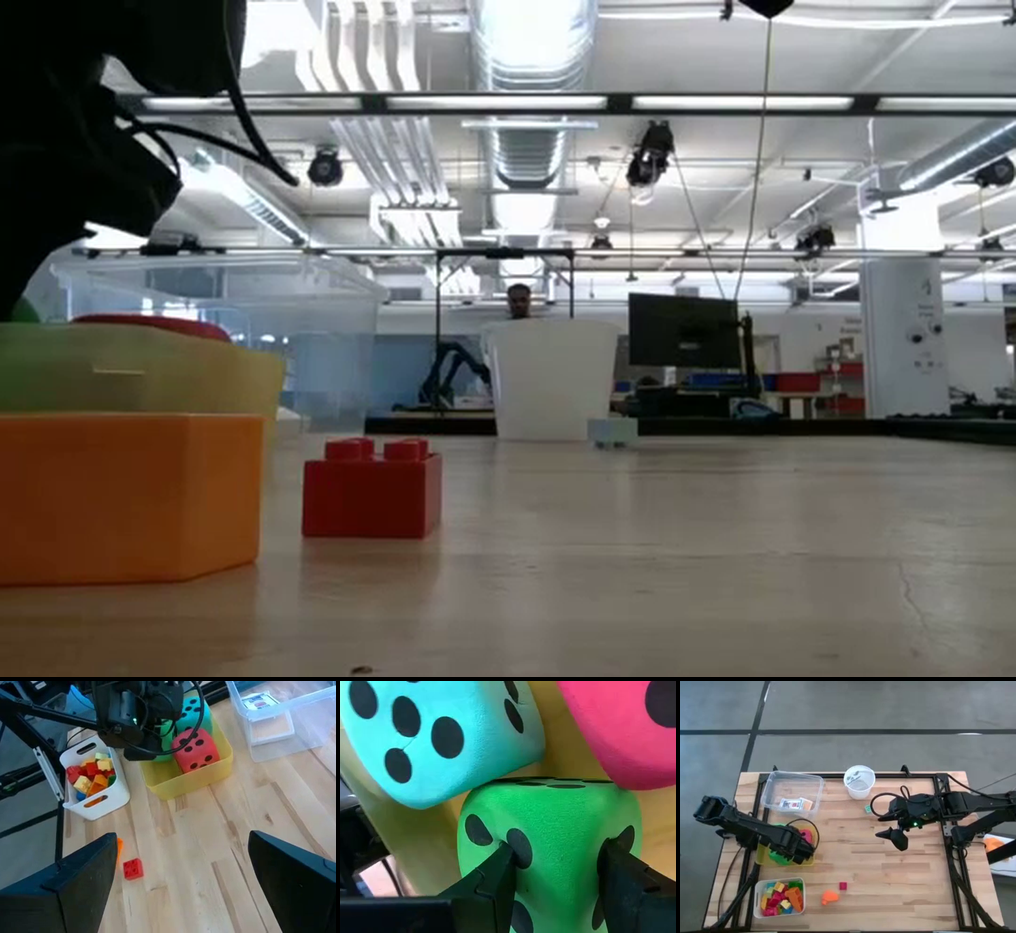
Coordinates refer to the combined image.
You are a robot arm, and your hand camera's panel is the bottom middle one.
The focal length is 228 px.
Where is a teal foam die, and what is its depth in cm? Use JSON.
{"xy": [435, 738], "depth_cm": 9.4}
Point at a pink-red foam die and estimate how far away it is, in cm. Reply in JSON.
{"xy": [663, 729], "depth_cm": 7.5}
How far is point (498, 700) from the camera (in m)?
0.096
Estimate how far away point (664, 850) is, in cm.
16.3
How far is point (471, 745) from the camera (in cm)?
9.1
